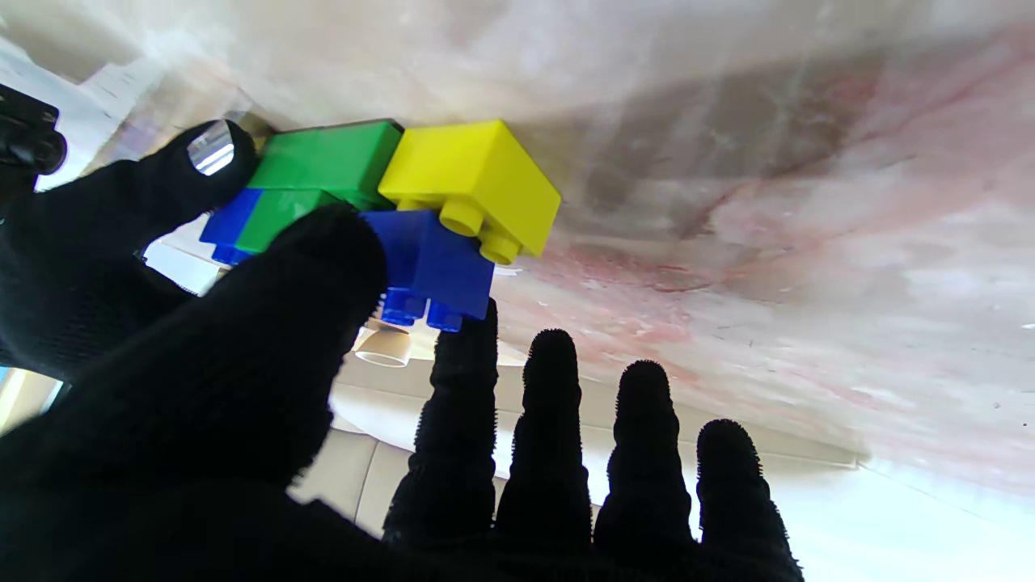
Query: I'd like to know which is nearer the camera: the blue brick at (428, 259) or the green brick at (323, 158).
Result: the blue brick
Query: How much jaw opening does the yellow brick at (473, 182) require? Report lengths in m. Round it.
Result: 0.03m
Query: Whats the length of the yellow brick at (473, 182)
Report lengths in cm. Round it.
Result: 5cm
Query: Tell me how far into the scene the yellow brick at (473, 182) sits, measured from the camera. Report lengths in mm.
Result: 97mm
